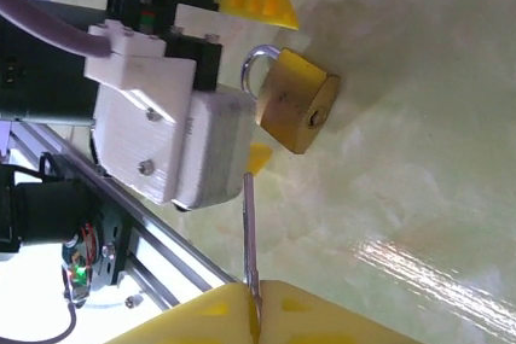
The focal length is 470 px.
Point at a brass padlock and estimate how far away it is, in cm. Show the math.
Pixel: (297, 93)
Edge pixels: (263, 128), (303, 58)
Apparent size = √((303 − 263)² + (128 − 58)²) = 81 px
True size ≈ 4.5 cm
Distance = focal length × true size / apparent size = 470 × 4.5 / 81 = 26.1 cm
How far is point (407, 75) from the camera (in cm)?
22.2
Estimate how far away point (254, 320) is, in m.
0.075
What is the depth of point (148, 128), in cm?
16.0
